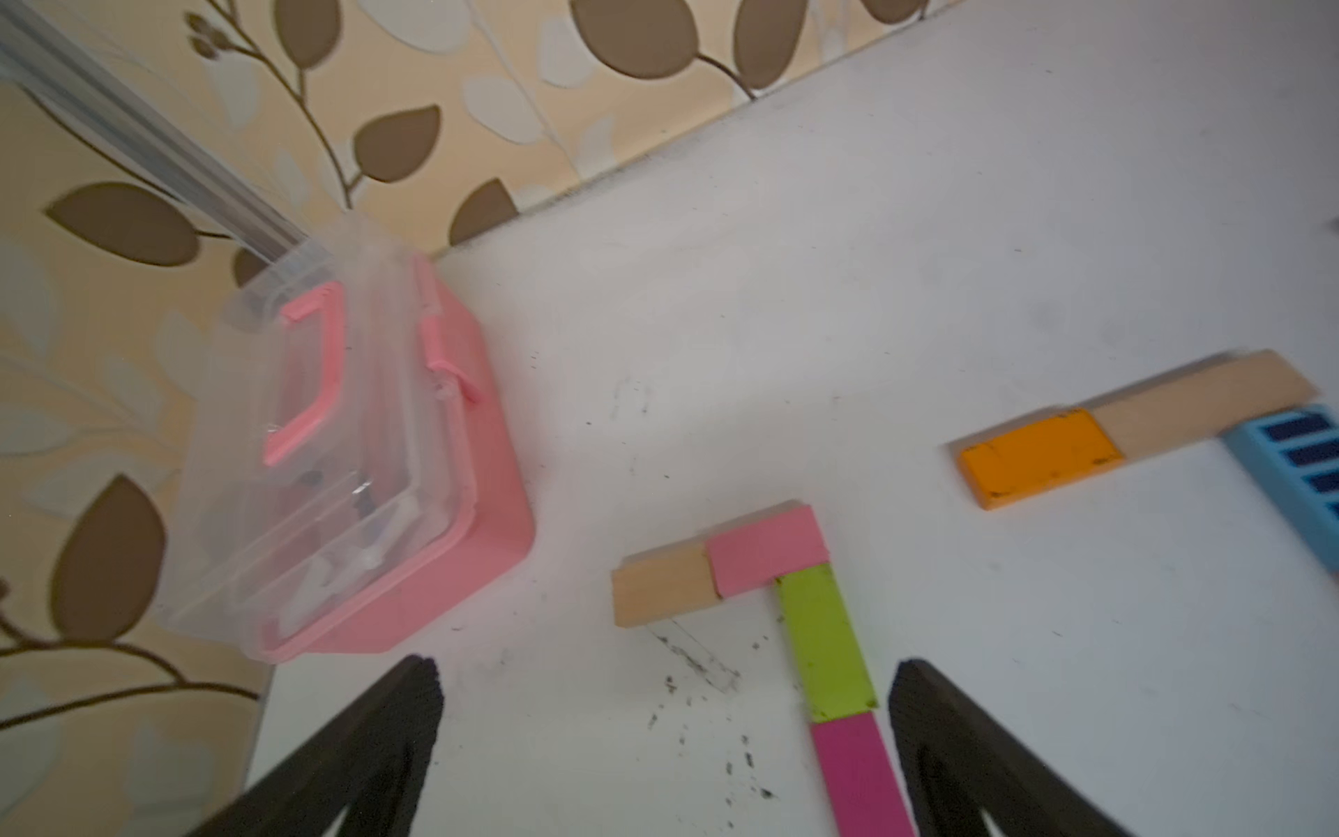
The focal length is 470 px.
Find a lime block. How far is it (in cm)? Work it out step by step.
Pixel: (826, 642)
Endpoints: (792, 654), (854, 635)
Size in the image = √((854 - 792)² + (654 - 635)²) = 65 px
Real size ≈ 3.0 cm
Depth = focal length · real size / size in the image = 470 · 3.0 / 65 = 21.7 cm
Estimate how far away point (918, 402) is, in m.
0.264
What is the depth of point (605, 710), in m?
0.252
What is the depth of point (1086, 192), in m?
0.284
